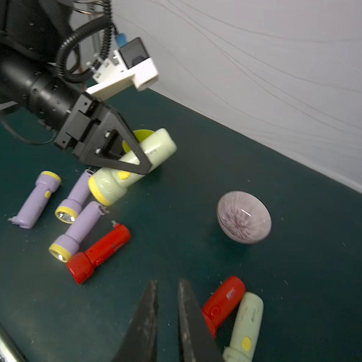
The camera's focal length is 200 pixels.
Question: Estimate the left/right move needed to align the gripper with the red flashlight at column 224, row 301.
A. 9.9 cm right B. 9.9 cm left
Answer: A.

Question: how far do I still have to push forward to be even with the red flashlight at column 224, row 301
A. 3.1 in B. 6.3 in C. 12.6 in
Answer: B.

